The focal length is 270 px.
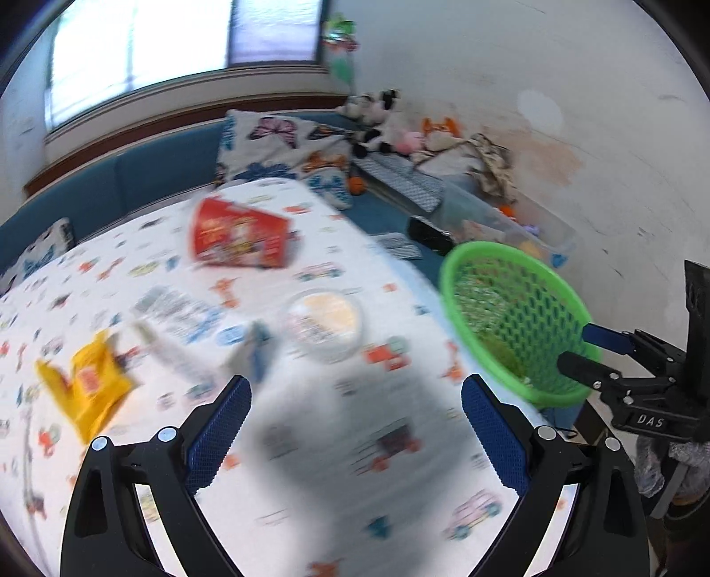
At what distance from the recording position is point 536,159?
70.6cm

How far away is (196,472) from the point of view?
58 mm

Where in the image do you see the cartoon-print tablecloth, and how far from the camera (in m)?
(311, 466), 0.165 m

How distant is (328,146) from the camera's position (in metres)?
1.063

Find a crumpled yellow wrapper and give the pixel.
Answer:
(87,384)

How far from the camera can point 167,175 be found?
33.41 inches

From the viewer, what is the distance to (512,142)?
753mm

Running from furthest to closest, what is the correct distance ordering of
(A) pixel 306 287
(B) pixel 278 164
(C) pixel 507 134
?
(B) pixel 278 164, (C) pixel 507 134, (A) pixel 306 287

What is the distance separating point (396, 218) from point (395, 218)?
0.034 ft

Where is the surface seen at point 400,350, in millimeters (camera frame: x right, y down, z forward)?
(42, 44, 243)

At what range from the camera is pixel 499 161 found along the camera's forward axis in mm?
779

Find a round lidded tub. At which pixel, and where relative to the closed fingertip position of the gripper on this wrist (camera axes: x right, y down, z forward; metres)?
(326, 322), offset (-0.022, -0.018, 0.091)

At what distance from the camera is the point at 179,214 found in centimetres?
38.6

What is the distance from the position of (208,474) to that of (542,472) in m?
0.097

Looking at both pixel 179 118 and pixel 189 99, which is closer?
pixel 179 118

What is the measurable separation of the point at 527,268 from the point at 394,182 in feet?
2.646

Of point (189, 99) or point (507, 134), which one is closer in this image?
point (507, 134)

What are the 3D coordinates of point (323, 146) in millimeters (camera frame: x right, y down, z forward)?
(-133, -677, 1050)

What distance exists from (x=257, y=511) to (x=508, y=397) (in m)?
0.229

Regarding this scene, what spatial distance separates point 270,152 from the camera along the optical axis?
3.098ft
